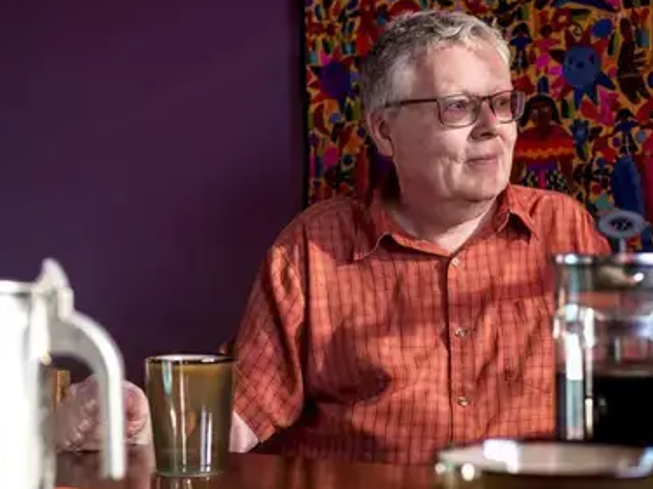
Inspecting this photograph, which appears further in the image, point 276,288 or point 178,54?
point 178,54

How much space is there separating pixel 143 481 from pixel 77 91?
5.61ft

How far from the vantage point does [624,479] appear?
760 millimetres

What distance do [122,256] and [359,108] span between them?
0.64m

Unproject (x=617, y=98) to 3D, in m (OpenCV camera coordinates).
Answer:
(0.57, -0.29, 2.45)

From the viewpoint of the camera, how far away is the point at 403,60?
2.31 metres

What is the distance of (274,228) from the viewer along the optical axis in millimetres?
2700

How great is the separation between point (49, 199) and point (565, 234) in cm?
126

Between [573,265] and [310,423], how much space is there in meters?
1.13

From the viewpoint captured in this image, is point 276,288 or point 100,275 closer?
point 276,288

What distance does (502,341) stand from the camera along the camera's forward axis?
2141 millimetres

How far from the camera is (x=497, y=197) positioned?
229 cm

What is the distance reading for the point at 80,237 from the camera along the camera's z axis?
2.86 m

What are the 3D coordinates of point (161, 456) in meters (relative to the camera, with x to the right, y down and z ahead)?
(-0.18, 0.23, 1.35)

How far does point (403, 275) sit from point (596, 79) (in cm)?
60

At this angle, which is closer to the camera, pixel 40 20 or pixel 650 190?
pixel 650 190

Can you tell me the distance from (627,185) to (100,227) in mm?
1174

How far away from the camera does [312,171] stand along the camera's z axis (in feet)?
8.69

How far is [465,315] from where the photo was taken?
85.4 inches

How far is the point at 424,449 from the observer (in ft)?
6.84

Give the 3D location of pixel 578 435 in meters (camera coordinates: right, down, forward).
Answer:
(0.23, 0.18, 1.15)
